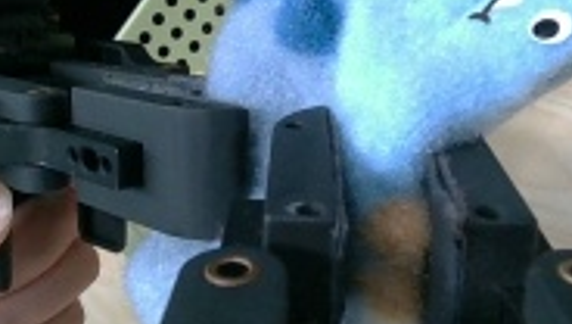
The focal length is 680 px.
Straight-line distance, the surface at (188, 85) to the surface at (436, 176): 7.9 cm.
Ranking the surface at (526, 38) and the surface at (244, 104) by depth, the farther comes out as the surface at (244, 104).
Along the camera's viewing axis, the surface at (150, 141) is 12.2 cm out.
From the viewpoint of this photo, the surface at (436, 176) is 8.4 cm away.
Comparing the surface at (312, 147) with the surface at (188, 85), the object at greater depth is the surface at (188, 85).
